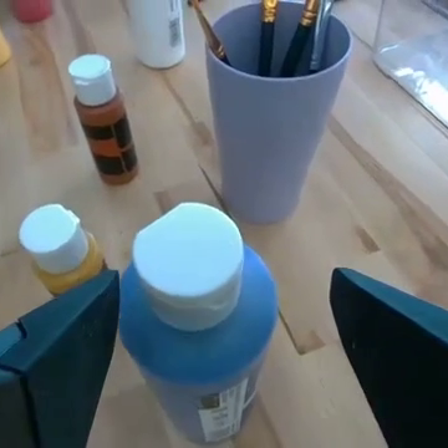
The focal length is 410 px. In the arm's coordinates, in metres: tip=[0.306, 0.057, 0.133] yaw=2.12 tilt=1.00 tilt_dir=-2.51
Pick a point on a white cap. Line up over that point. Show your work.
White cap: at (197, 326)
Going straight down, the gripper lands at: (234, 288)
Offset right in the image ≈ -0.009 m
Offset up in the image ≈ -0.013 m
Image right, in the arm's axes = (cos(yaw), sin(yaw)) = (cos(2.12), sin(2.12)) = (-0.522, 0.853)
Image up, in the arm's axes = (-sin(yaw), cos(yaw)) = (-0.853, -0.522)
Move = offset right × image right + offset up × image up = -0.009 × (-0.522, 0.853) + (-0.013) × (-0.853, -0.522) = (0.016, -0.001) m
Target = tip + move = (0.306, 0.057) + (0.016, -0.001) = (0.322, 0.056) m
Length of the move = √(0.016² + (-0.001)²) = 0.016 m
Already lined up (within 0.02 m)? 0.016 < 0.02, so yes
